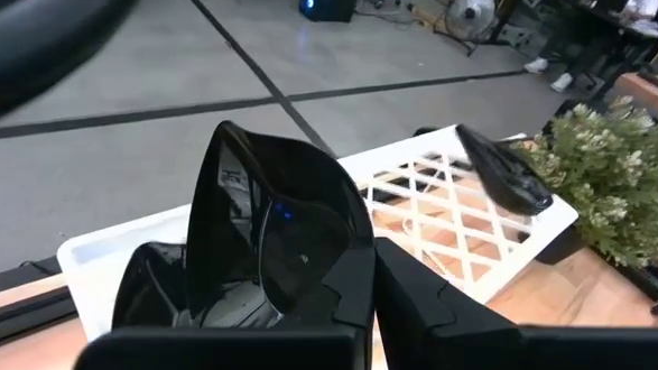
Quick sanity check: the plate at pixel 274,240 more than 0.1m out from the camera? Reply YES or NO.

YES

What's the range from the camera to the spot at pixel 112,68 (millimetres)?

2033mm

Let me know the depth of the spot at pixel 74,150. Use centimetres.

154cm

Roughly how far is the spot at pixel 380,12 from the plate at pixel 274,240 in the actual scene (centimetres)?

444cm

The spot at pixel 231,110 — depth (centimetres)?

205cm

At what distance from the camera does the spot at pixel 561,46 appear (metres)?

3.82m

